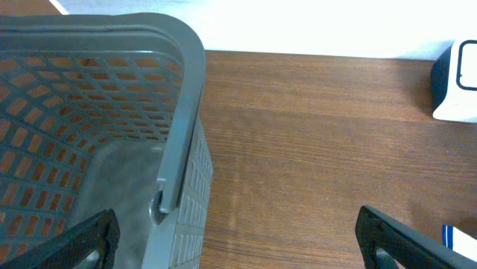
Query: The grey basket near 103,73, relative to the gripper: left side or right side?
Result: left
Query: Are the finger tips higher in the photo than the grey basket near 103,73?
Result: no
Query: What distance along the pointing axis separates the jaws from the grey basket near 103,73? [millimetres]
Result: 266
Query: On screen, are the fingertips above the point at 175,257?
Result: yes
